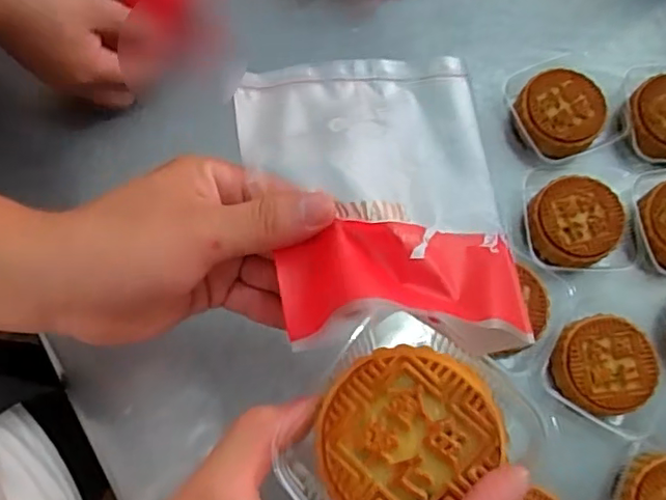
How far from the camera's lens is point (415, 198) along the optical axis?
0.26m

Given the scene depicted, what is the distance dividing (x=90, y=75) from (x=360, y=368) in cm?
31.2

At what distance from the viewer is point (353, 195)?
0.791 ft

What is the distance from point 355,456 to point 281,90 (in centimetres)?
15.8

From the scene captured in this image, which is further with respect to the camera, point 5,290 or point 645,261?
point 645,261

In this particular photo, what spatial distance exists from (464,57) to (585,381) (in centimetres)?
27.3

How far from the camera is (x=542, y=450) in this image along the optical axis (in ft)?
1.37

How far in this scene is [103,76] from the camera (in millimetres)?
432

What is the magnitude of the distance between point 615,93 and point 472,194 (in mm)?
300

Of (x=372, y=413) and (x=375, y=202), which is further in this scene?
(x=375, y=202)

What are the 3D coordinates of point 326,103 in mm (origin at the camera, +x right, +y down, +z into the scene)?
(-3, -64, 269)

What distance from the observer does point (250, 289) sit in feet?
0.92

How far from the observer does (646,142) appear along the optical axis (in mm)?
473

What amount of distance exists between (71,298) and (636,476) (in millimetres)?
372

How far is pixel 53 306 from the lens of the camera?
23.1 centimetres

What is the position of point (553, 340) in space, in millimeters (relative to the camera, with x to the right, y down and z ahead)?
(156, 64, 432)

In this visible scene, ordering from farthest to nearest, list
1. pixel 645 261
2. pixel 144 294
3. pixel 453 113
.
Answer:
1. pixel 645 261
2. pixel 453 113
3. pixel 144 294

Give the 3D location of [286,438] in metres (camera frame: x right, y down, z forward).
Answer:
(-0.017, 0.068, 0.221)

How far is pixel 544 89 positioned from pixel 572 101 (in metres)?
0.02

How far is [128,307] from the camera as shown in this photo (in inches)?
9.29

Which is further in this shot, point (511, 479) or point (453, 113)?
point (453, 113)

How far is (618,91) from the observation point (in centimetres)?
49.6

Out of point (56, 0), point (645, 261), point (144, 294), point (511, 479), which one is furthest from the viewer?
point (645, 261)
